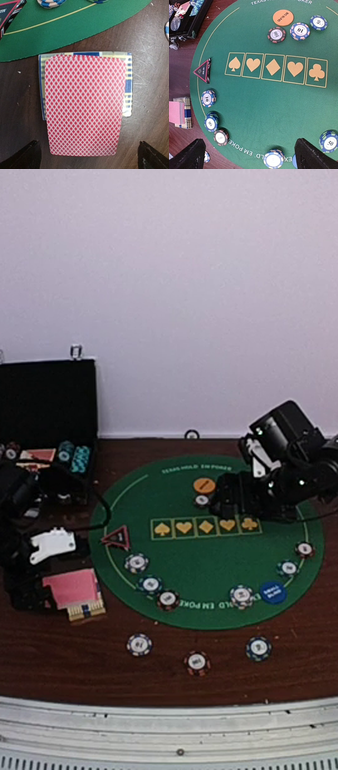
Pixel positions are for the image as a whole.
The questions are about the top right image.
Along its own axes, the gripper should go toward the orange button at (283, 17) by 3.1 inches to the right and 5.1 inches up.
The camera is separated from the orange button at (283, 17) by 9.6 inches.
